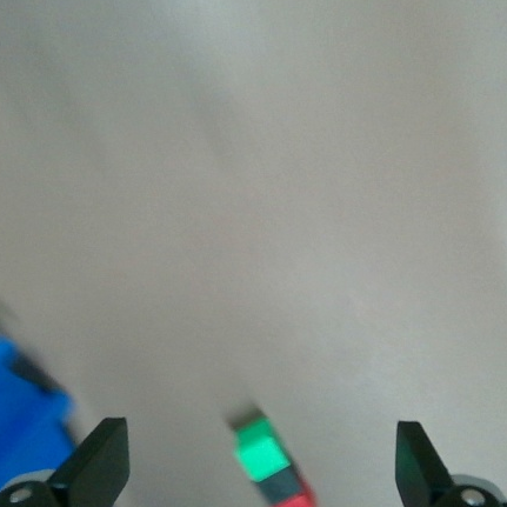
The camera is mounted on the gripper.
gap between jaw tips and the green cube at (261, 449)?
Answer:
11.1 in
